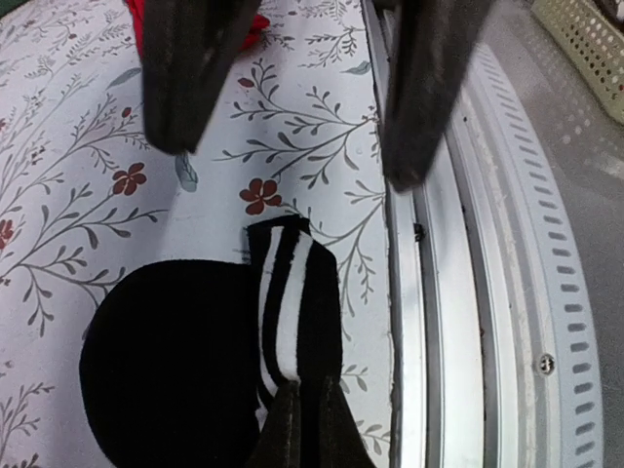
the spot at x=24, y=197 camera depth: 12.4 centimeters
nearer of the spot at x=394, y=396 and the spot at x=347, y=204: The spot at x=394, y=396
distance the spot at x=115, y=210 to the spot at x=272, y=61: 13.0 centimeters
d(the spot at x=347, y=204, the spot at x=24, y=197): 16.1 centimeters
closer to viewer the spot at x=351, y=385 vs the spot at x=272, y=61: The spot at x=351, y=385
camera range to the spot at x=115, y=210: 12.9 centimeters
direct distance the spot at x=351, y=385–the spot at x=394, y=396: 1.8 centimeters
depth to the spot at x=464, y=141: 18.1 centimeters
